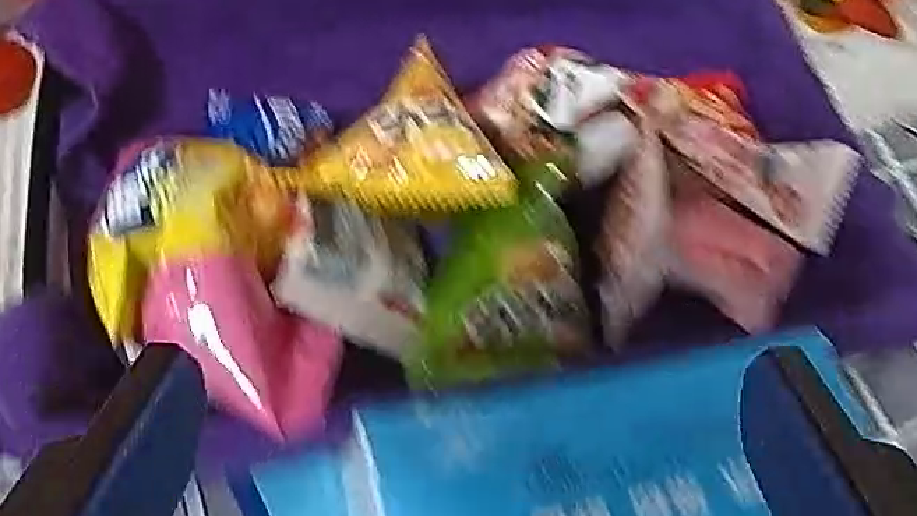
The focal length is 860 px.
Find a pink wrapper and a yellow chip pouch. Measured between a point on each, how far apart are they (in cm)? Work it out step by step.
Pink wrapper: pixel (267, 368), depth ≈ 22.7 cm
Yellow chip pouch: pixel (415, 154), depth ≈ 26.4 cm
Offset across the image ≈ 7.1 cm
Depth offset = 26.4 − 22.7 = 3.7 cm
Distance = √(offset across the image² + depth offset²) = √(7.1² + 3.7²) = 8.0 cm
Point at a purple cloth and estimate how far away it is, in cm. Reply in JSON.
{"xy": [143, 48], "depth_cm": 35.0}
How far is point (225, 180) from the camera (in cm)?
25.0
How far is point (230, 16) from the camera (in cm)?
36.4
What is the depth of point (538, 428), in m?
0.223
